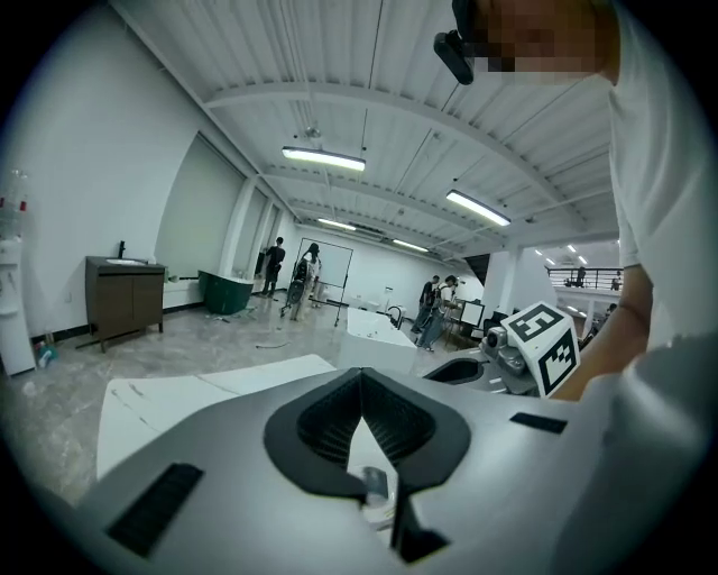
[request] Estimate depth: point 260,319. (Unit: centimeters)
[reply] Estimated at 281.3 cm.
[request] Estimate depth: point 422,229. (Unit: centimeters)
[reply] Estimated at 423.6 cm.
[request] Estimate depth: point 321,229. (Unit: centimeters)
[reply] Estimated at 433.5 cm.
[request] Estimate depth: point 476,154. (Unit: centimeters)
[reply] Estimated at 152.0 cm.
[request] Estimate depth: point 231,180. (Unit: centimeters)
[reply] Estimated at 251.4 cm.
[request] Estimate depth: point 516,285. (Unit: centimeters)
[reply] Estimated at 288.8 cm.
